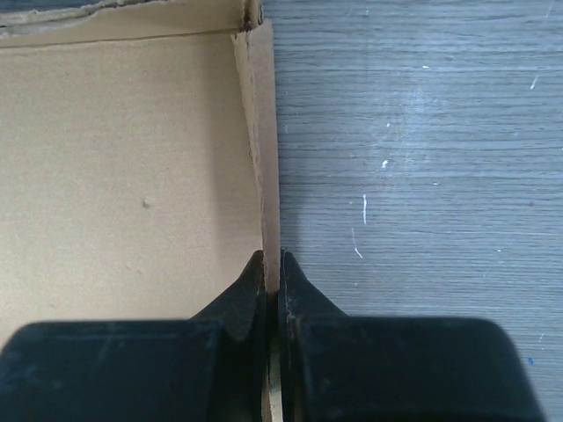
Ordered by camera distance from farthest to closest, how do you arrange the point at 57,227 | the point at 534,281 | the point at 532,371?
the point at 532,371 > the point at 534,281 > the point at 57,227

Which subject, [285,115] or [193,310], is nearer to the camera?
[285,115]

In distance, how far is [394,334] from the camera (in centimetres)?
3.3

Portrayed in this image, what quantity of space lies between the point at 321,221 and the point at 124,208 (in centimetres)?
9.3

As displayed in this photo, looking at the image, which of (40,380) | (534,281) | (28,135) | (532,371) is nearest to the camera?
(40,380)

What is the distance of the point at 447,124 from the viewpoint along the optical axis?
14.4 centimetres

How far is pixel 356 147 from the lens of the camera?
0.496ft

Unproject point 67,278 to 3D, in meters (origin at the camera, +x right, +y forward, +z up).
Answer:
(-0.108, 0.176, -0.033)

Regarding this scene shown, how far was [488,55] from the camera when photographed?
0.129 metres

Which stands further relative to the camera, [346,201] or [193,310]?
[193,310]

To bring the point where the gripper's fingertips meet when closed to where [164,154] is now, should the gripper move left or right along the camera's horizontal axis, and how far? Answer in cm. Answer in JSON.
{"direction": "left", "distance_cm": 4.5}

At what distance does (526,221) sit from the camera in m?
0.167

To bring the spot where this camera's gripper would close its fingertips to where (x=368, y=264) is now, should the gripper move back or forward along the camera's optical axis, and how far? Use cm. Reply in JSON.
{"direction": "forward", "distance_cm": 3.7}

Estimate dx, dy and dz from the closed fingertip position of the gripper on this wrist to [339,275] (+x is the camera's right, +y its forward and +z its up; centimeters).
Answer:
(3.7, 4.2, -1.6)

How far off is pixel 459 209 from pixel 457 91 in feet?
0.187

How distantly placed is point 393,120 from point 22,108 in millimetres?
150

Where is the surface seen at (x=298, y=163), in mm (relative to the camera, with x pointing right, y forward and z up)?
(10, 157, 23)

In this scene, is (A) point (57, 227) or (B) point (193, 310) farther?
(B) point (193, 310)

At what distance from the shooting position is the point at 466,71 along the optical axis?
13.3cm

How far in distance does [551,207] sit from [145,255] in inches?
7.72

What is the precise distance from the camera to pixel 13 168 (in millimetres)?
149

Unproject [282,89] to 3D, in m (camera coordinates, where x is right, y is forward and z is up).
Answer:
(0.002, 0.139, 0.051)

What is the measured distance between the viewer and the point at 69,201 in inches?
6.09

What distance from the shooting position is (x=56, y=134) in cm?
14.0

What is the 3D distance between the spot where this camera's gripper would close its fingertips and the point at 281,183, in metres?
0.035
